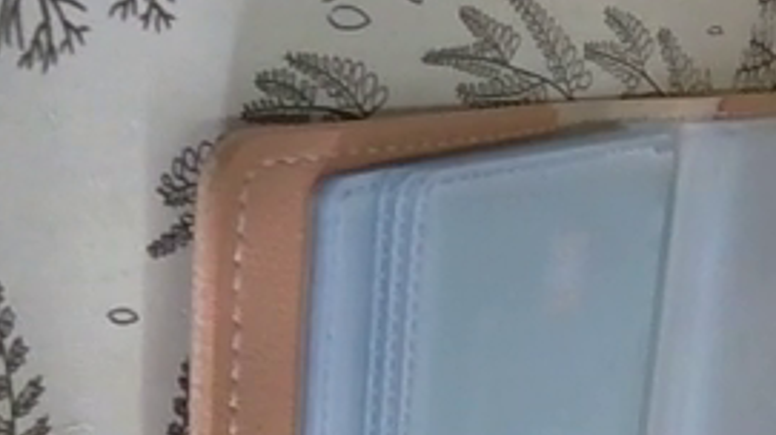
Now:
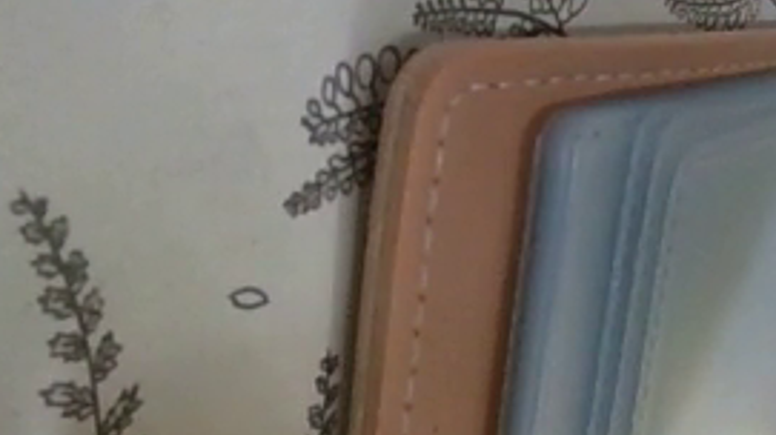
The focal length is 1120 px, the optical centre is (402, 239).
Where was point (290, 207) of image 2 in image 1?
[152, 251]
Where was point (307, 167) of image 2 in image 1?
[164, 222]
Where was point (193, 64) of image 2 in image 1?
[74, 152]
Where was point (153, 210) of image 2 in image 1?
[48, 252]
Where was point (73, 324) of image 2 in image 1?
out of view
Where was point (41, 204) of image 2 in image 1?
out of view
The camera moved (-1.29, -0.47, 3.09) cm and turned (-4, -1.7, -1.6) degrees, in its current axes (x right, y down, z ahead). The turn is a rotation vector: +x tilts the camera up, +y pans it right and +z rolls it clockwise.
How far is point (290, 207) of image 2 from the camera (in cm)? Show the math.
In image 1: (152, 251)
Lens distortion: small
Without the rotation = (152, 251) rotated by (4, 1.7, 1.6) degrees = (187, 166)
Parallax in x = 187 - 290 = -103 px
Pixels from centre = 187 - 402 = -215 px
Depth = (focal length · move right - pixels from centre · move ahead) / parallax = (1120 · (-1.29) - (-215) · 3.09) / (-103) = (-1444.8 - (-664.35)) / (-103) = -780.45 / (-103) = 7.6 cm
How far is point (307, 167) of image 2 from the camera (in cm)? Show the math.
In image 1: (164, 222)
Lens distortion: small
Without the rotation = (164, 222) rotated by (4, 1.7, 1.6) degrees = (199, 138)
Parallax in x = 199 - 307 = -108 px
Pixels from centre = 199 - 402 = -203 px
Depth = (focal length · move right - pixels from centre · move ahead) / parallax = (1120 · (-1.29) - (-203) · 3.09) / (-108) = (-1444.8 - (-627.27)) / (-108) = -817.53 / (-108) = 7.6 cm
